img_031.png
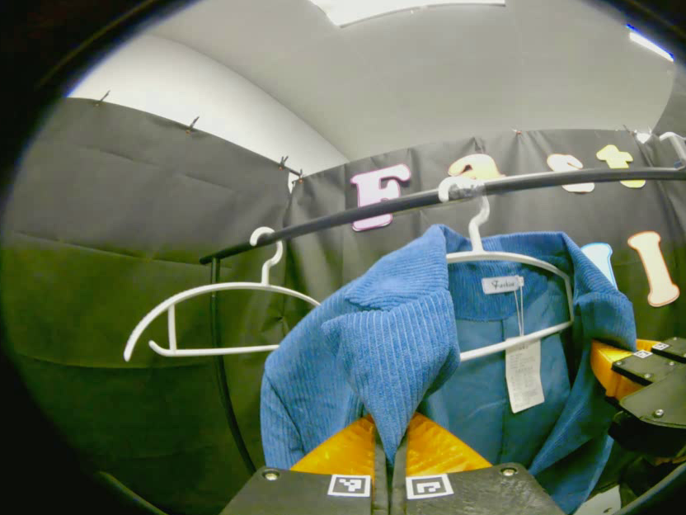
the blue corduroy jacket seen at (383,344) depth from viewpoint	0.12 metres
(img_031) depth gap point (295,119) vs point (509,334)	1.95 metres
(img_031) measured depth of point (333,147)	2.62 metres
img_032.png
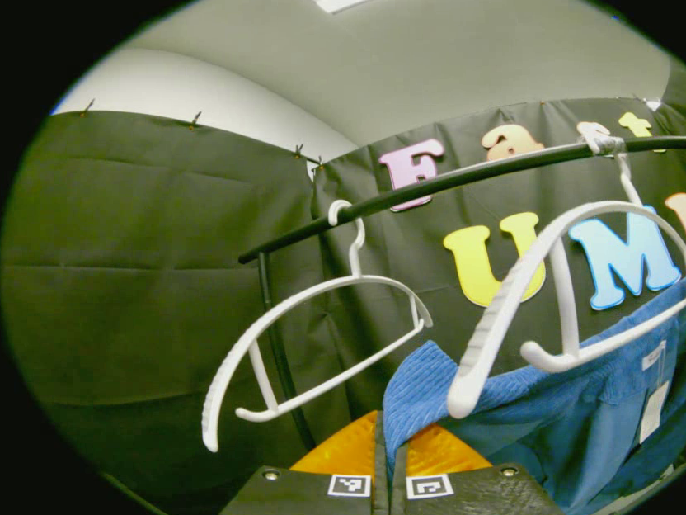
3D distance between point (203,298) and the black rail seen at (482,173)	0.79 metres
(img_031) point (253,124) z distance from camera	1.68 metres
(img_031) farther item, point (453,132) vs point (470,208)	point (453,132)
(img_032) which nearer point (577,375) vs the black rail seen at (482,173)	point (577,375)
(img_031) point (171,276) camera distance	0.79 metres
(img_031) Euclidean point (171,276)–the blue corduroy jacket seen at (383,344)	0.92 metres
